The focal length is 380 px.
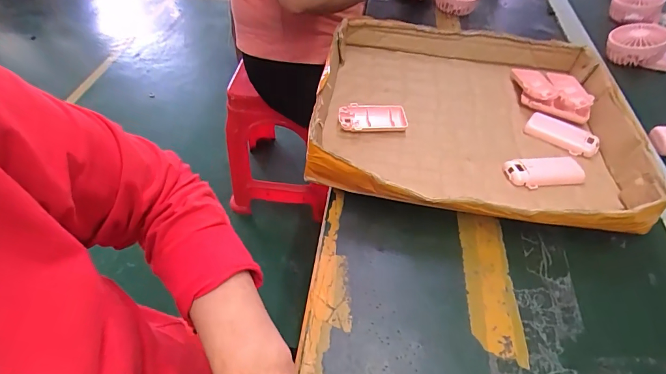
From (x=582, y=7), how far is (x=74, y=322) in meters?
1.257

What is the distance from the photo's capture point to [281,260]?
1157 mm

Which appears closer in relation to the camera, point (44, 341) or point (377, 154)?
point (44, 341)

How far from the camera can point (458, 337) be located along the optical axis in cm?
36.1

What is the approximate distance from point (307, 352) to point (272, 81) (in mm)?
668

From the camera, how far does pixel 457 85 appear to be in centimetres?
60.5

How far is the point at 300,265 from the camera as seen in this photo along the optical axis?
113.4cm

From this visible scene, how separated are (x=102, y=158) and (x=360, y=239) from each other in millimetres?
262

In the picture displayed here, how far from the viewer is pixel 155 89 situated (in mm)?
1627

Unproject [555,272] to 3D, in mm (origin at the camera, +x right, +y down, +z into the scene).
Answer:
(239, 92, 405)

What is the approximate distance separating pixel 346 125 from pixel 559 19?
0.577 metres

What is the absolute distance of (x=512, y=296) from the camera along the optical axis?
0.387 meters

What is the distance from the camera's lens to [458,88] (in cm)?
59.8

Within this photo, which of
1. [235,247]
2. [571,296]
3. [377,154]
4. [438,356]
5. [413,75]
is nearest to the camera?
[235,247]

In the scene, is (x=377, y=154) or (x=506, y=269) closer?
(x=506, y=269)

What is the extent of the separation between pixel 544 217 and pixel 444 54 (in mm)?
362

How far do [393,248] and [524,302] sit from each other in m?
0.142

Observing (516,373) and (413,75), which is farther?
(413,75)

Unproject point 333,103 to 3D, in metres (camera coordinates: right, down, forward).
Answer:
(0.001, -0.127, 0.571)

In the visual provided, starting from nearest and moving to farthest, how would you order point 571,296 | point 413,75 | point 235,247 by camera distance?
point 235,247 < point 571,296 < point 413,75

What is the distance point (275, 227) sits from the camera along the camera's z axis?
1185mm

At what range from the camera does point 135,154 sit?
0.296m

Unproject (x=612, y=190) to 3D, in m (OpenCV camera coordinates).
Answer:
(0.352, 0.005, 0.475)
